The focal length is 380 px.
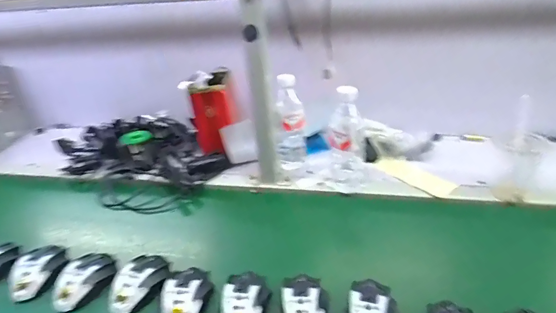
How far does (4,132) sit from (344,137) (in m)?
1.036

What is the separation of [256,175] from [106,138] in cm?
50.6

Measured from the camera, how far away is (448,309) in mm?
536

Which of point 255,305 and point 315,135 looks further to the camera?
point 315,135

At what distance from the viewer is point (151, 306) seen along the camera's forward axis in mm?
614

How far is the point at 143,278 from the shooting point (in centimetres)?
61.9

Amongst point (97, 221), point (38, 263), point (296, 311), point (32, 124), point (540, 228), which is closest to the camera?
point (296, 311)

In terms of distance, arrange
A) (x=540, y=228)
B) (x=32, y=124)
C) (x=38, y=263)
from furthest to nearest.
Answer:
(x=32, y=124), (x=540, y=228), (x=38, y=263)

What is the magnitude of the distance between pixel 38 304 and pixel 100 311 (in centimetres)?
11.8

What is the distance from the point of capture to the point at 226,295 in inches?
22.69

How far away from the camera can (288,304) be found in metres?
0.561

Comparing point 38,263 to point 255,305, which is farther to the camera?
point 38,263

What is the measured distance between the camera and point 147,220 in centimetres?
83.3

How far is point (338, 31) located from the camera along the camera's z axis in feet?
3.969

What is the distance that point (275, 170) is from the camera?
0.878 metres

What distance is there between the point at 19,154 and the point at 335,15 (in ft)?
3.373

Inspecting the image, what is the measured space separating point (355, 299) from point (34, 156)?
0.995 meters

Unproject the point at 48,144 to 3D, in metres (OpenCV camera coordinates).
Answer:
(-0.686, -0.037, 1.141)

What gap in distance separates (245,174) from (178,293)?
36.8 cm

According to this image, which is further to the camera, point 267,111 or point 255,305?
point 267,111

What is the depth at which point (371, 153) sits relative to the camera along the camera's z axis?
94.2 centimetres

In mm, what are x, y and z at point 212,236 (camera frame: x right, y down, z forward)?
(-145, 178, 855)

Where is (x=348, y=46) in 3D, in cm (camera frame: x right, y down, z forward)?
(22.1, -34.7, 121.5)
